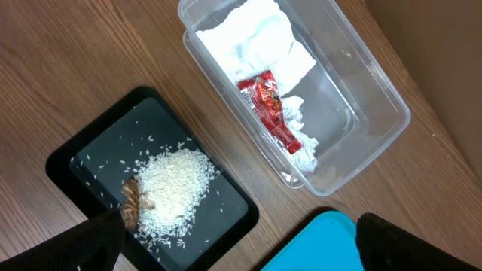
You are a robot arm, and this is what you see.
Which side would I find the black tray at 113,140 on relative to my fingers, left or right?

left

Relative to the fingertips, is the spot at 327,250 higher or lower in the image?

Lower

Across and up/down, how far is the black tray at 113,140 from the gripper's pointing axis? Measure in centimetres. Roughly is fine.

20 to the left / 10 down

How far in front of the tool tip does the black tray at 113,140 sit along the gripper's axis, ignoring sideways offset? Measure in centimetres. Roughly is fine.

26

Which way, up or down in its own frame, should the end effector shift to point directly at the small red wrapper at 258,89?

down

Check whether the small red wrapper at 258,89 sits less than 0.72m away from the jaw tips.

Yep

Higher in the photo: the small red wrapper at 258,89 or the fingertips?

The small red wrapper at 258,89

